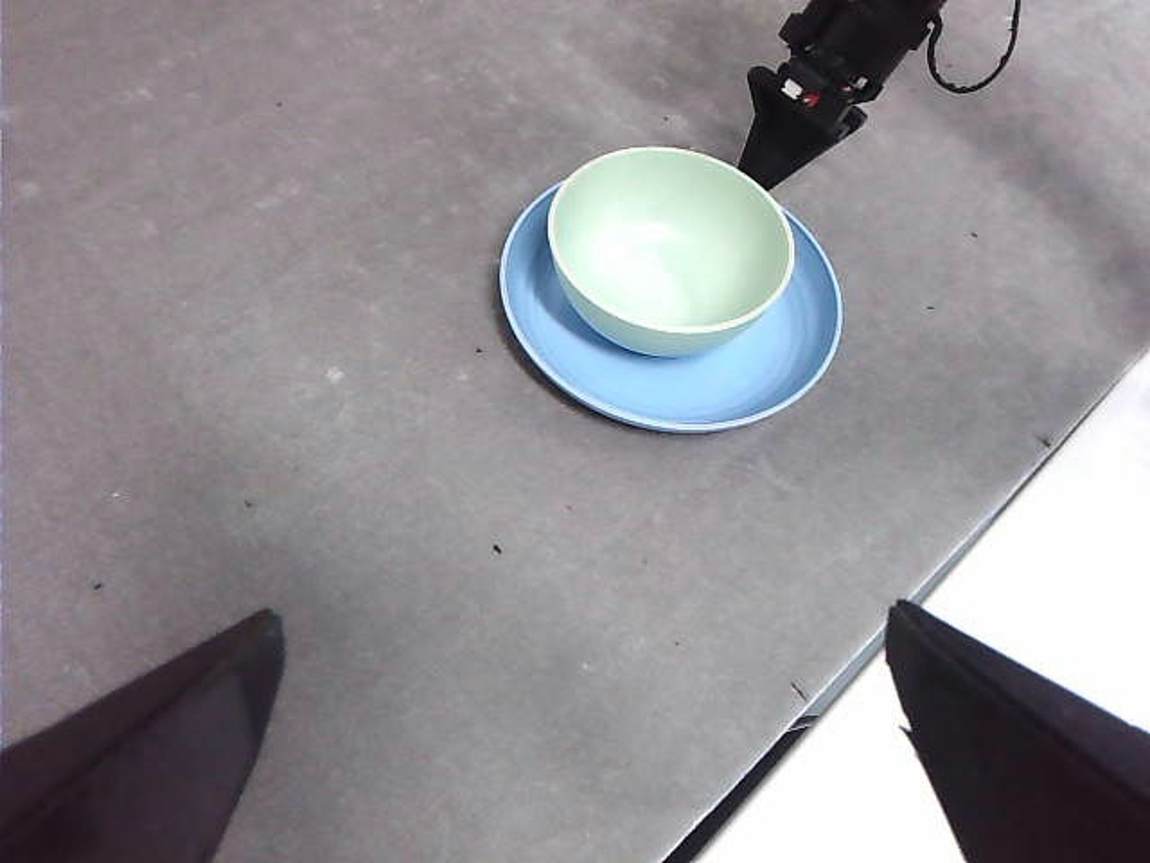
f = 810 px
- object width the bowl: 13 cm
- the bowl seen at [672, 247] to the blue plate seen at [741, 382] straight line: 11 cm
